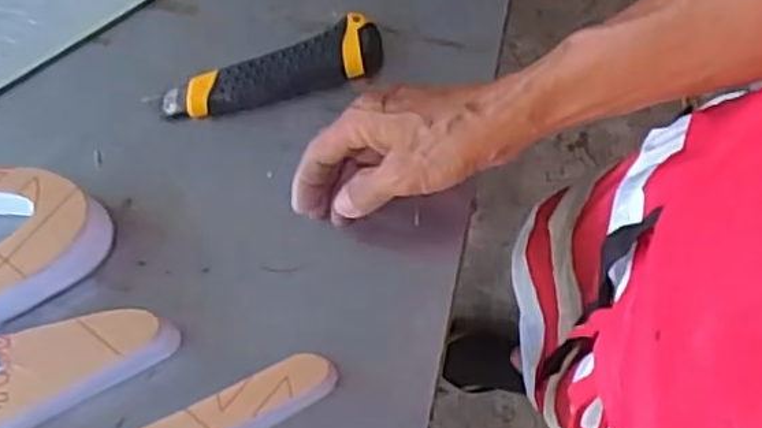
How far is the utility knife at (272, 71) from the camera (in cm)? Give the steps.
Opposite edges: (163, 117), (380, 31)
Physical size across the line of sight ≈ 16.1 cm
Size in pixels = √((380 − 163)² + (117 − 31)²) = 233 px
Focal length ≈ 840 px
Depth = focal length × physical size / size in pixels = 840 × 16.1 / 233 = 58.0 cm
